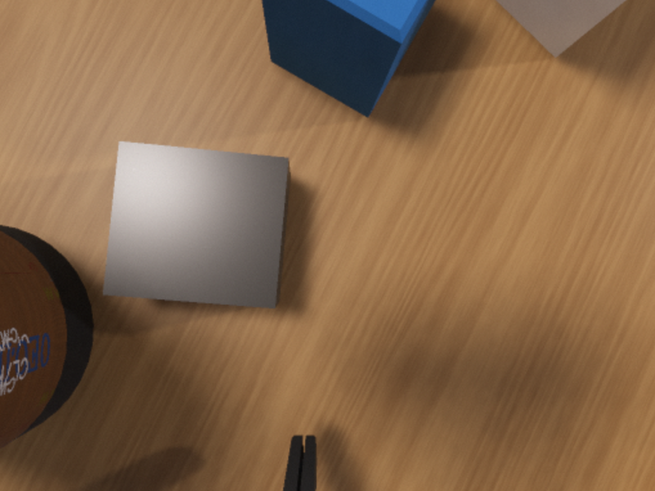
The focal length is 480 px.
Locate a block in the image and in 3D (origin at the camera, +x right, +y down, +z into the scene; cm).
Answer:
[197,225], at (-3.0, -0.5, 11.1)

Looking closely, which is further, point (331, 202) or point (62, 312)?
point (331, 202)

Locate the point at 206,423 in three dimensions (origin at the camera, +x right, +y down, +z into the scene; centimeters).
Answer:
(-3.3, 4.8, 13.0)

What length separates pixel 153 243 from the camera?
0.11 m

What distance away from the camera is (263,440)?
13.1 centimetres

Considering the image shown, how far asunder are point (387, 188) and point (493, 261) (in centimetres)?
3.6

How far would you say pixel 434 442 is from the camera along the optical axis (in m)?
0.13

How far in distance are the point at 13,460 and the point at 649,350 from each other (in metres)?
0.18

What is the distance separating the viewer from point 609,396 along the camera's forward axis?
13.6 cm

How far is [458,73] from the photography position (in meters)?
0.14

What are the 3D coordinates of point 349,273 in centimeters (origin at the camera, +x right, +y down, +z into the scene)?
(0.6, 0.8, 13.4)

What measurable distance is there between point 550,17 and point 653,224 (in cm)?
6.6

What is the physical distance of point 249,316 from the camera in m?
0.13

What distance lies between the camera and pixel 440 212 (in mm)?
136

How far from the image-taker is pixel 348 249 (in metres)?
0.13
